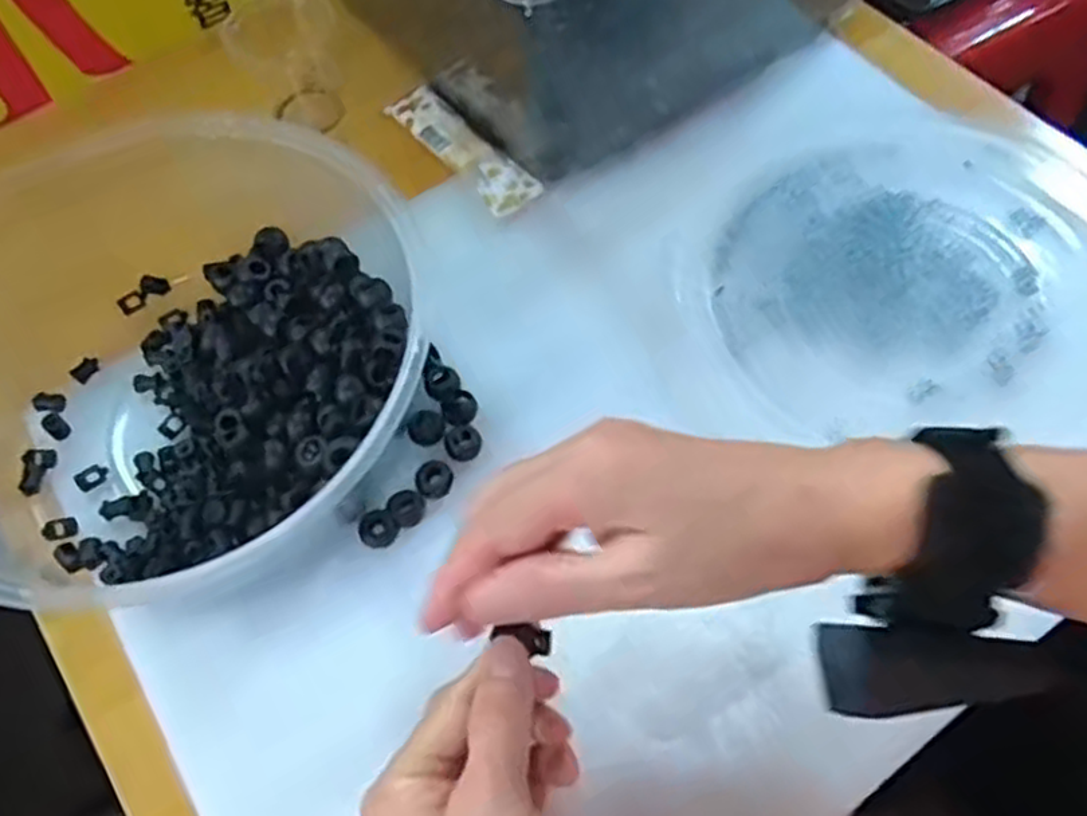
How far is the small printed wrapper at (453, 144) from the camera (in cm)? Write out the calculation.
Edges: (406, 95), (525, 206)
Actual span ≈ 9.9 cm
Span in pixels = sqrt((525 - 406)^2 + (206 - 95)^2) = 163 px
Focal length ≈ 880 px
Distance = focal length * actual span / span in pixels = 880 * 9.9 / 163 = 53.4 cm
